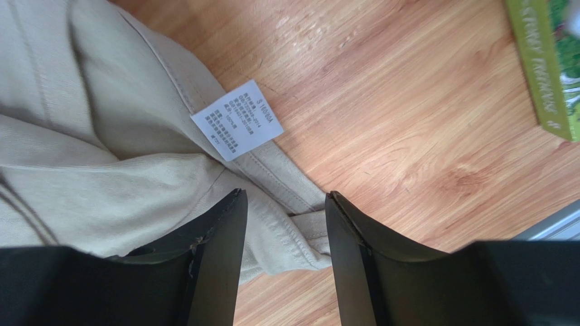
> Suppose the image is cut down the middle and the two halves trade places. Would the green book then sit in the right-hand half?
No
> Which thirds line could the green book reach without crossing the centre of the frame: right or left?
Right
